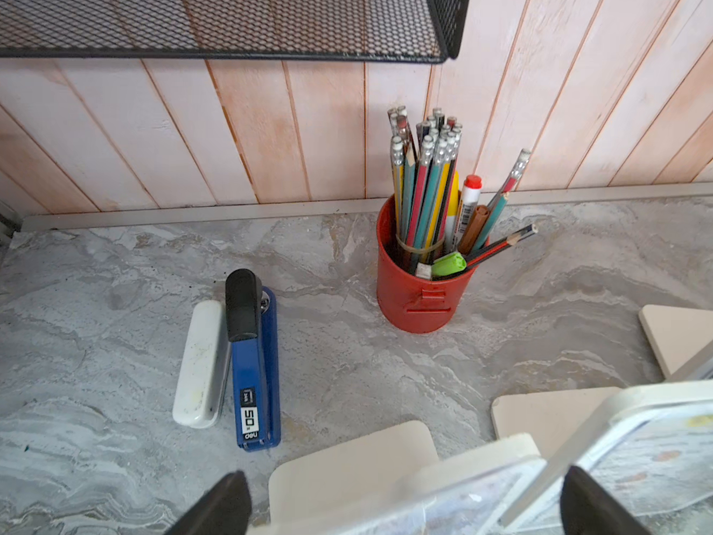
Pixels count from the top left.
Asked which side of the red pencil cup at (418, 304) the blue stapler at (249, 299) is on, which answer would be the truth, left or right? left
In a list sorted by decreasing x-coordinate, would an object exactly at the image centre come before or after the blue stapler at (249, 299)? before
